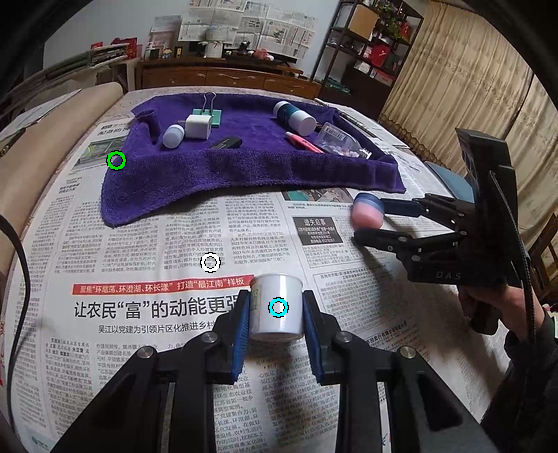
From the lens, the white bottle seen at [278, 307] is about 99 mm away.
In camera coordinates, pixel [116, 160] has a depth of 139 mm.
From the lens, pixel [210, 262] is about 142 mm away.
